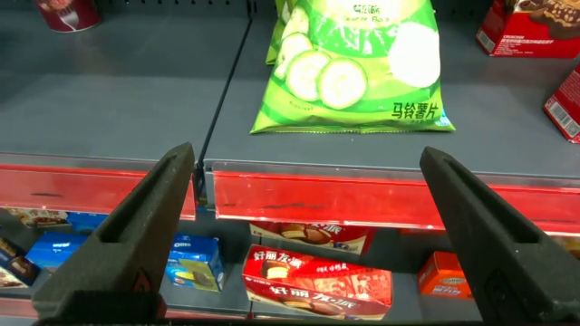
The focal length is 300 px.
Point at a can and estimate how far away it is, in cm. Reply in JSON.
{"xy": [71, 14], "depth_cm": 35.9}
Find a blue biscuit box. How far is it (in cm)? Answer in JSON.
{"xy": [194, 270], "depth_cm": 48.3}
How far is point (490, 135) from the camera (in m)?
0.25
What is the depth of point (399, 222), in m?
0.23
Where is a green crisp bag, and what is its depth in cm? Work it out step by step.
Pixel: (355, 82)
Edges: (275, 66), (439, 66)
Span in pixels = 439 - 275 = 164 px
Physical span ≈ 12.2 cm
Distance from the camera = focal length × physical span / span in pixels = 300 × 12.2 / 164 = 22.3 cm
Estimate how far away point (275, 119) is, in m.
0.23
